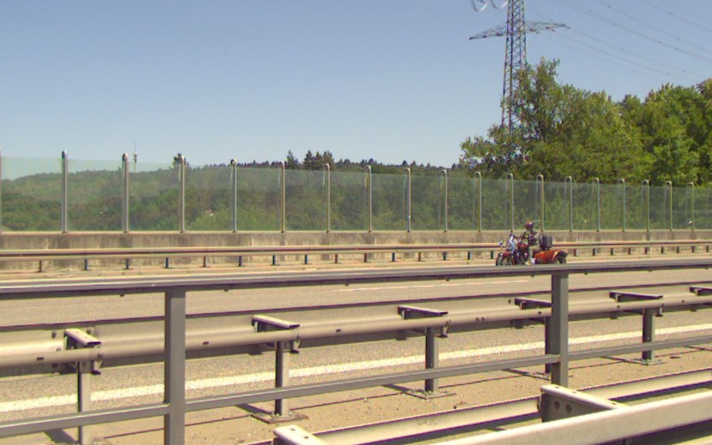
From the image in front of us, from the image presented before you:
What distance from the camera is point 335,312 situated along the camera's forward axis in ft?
18.8

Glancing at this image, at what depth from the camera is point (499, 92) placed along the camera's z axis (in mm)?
71554

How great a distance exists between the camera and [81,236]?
22.9 metres

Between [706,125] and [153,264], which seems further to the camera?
[706,125]

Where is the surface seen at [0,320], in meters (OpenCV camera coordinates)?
(-5.11, 1.37, 10.32)

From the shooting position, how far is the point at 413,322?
18.7ft

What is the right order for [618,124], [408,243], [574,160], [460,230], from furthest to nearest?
[618,124], [574,160], [460,230], [408,243]

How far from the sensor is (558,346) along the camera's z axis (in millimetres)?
7949

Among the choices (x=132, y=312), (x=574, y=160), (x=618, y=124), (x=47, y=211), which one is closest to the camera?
(x=132, y=312)

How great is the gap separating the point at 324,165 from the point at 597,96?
56.3 metres

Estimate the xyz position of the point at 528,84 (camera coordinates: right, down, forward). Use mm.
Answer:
(15590, -12213, 70476)

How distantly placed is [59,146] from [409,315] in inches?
778

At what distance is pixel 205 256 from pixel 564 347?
18.9 metres

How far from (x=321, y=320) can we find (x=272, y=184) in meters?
22.0

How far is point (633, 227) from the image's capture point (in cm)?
4000

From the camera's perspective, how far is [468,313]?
19.4 feet

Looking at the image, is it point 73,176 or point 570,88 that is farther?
point 570,88

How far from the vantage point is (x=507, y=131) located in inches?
2661

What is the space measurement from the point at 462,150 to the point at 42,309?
6538cm

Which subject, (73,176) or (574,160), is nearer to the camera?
(73,176)

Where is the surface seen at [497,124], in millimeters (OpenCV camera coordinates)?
(12416, -8483, 68630)

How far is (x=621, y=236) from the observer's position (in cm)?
3763

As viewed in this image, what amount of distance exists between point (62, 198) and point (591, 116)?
195 ft
